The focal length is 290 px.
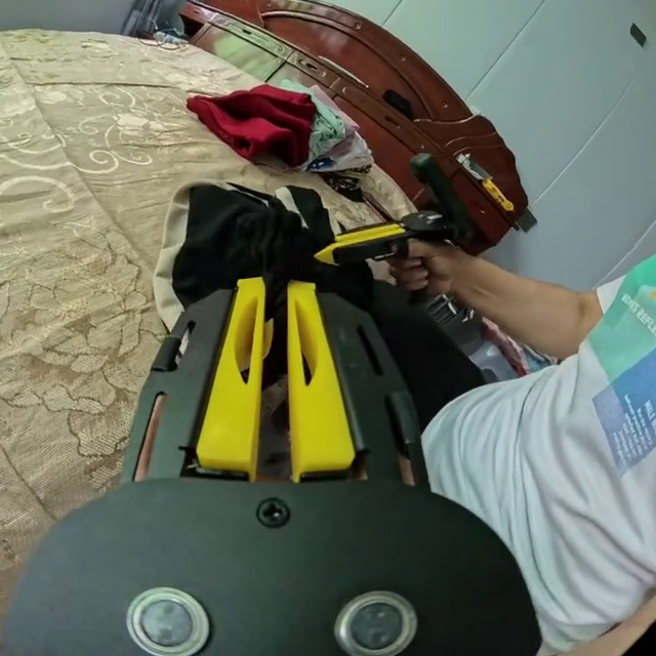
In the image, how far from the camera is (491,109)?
40.86 inches

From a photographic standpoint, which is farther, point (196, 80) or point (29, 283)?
point (196, 80)

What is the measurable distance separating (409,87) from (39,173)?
1.537 meters

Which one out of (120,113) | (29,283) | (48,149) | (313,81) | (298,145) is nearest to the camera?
(29,283)

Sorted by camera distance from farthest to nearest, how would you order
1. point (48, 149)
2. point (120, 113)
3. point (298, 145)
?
point (298, 145) > point (120, 113) > point (48, 149)

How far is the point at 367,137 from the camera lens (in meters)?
1.136

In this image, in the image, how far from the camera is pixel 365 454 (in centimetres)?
6.9

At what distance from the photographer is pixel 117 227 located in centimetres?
30.5

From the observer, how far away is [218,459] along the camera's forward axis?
0.062 metres

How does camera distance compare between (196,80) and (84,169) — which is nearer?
(84,169)

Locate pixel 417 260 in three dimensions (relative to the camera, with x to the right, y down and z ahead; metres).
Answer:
(0.120, -0.085, 0.369)

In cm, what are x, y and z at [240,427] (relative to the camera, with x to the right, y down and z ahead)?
(-2.1, 2.6, 6.9)

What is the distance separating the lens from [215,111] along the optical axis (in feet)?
2.050

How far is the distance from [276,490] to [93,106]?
32.71 inches

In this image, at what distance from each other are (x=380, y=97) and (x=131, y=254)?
1360 mm

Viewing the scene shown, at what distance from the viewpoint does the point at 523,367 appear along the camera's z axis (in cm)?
120.9

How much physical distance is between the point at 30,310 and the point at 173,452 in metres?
0.299

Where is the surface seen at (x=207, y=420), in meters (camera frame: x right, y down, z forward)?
(-0.030, 0.025, 0.069)

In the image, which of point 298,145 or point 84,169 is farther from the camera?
point 298,145

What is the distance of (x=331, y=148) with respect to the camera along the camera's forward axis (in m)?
0.855

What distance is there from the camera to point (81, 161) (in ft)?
1.026

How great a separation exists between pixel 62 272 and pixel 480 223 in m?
1.429

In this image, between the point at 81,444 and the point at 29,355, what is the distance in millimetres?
102
